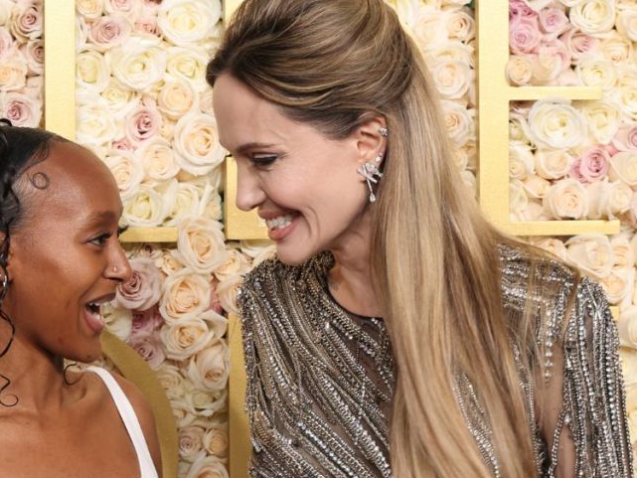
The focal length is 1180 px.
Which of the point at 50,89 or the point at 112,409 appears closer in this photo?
the point at 112,409

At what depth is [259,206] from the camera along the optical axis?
6.21 feet

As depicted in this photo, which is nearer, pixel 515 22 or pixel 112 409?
pixel 112 409

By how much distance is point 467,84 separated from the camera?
2681 millimetres

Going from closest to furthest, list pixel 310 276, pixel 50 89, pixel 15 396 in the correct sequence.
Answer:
pixel 15 396 < pixel 310 276 < pixel 50 89

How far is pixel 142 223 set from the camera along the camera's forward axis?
8.34ft

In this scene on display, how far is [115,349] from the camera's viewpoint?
251 cm

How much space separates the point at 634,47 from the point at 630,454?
124 cm

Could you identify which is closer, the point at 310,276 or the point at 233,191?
the point at 310,276

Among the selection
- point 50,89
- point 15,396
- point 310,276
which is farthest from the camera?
point 50,89

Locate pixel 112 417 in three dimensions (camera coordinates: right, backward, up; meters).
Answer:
(-0.33, -1.90, -0.29)

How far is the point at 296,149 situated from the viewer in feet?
6.00

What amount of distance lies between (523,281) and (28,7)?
1.27 metres

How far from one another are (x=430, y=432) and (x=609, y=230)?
1085 mm

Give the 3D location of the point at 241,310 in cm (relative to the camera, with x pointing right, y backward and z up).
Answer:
(-14, -214, -13)

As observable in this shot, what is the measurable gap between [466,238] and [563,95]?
0.92 metres

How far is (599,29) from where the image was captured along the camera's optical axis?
275 centimetres

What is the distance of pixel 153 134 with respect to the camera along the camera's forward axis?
2559 mm

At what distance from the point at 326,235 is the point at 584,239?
1055 millimetres

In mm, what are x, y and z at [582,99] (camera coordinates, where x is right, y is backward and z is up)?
(601, -2734, 317)

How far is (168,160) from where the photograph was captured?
2.55 metres

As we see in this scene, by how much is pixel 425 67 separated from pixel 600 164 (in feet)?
3.11

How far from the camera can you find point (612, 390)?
1848 millimetres
